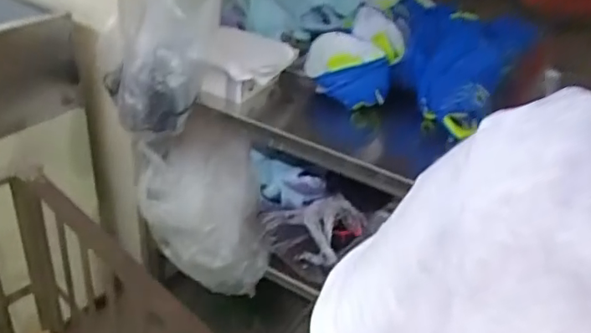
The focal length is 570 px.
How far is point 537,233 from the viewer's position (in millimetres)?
217

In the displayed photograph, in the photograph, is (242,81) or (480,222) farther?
(242,81)

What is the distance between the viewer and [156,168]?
1388 mm

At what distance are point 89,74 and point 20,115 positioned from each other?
191 mm

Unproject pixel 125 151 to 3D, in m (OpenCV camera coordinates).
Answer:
(-0.495, -0.045, 1.650)

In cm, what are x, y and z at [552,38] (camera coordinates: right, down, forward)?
(71.2, -35.3, 157.1)

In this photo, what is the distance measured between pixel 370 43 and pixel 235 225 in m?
0.556

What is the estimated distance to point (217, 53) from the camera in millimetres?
1212

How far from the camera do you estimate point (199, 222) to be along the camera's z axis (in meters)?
1.368

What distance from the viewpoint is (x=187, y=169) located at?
1.422 meters

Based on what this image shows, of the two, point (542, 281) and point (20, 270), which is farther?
point (20, 270)

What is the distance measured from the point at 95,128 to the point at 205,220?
1.483 ft

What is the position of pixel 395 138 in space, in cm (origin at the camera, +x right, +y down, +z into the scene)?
(23.7, -6.7, 134.6)

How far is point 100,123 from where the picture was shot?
156.2 cm

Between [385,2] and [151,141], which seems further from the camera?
[385,2]

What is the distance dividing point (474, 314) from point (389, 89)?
109.3 centimetres

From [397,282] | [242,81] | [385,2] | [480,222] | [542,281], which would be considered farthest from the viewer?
[385,2]

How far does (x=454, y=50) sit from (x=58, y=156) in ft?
3.140

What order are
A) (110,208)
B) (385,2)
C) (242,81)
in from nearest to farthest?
1. (242,81)
2. (385,2)
3. (110,208)

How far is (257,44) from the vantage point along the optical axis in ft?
4.258

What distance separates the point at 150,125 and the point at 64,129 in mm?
221

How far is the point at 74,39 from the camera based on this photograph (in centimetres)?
132.2

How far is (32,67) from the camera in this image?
1.295 m
